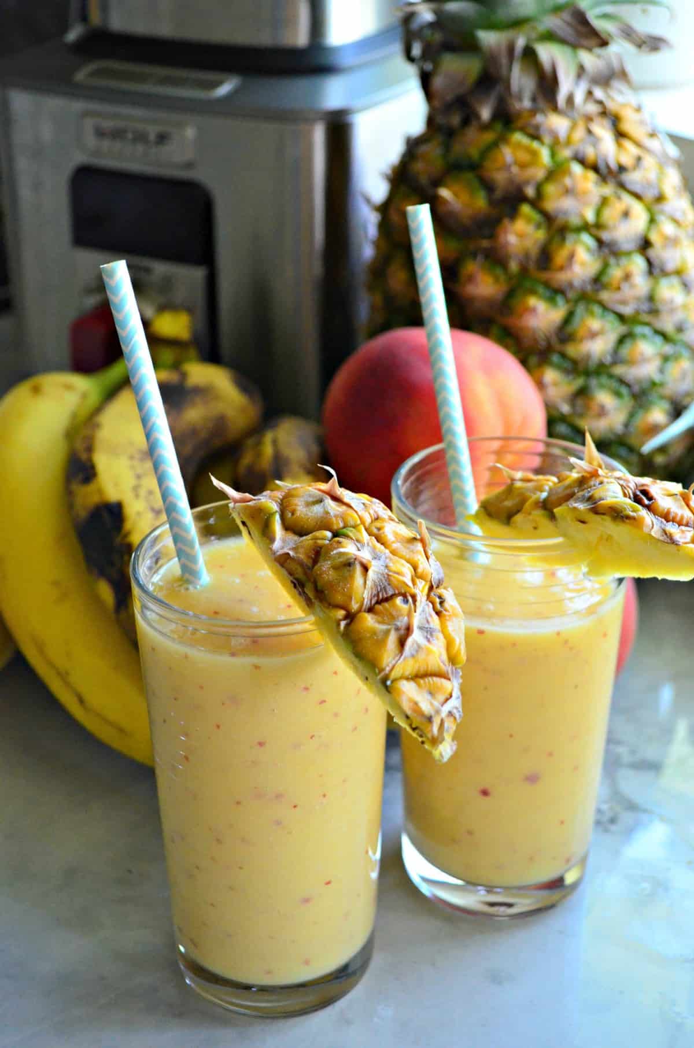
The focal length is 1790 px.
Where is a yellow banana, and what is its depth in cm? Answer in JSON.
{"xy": [130, 471], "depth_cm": 63.0}
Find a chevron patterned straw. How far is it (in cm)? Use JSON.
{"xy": [154, 420], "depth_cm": 49.1}
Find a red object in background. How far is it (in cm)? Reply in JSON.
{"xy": [407, 405], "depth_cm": 65.3}
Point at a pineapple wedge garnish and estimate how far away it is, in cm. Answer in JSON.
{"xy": [367, 596], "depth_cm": 45.0}
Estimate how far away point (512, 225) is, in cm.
68.7
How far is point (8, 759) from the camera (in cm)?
63.8
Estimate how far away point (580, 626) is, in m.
0.527
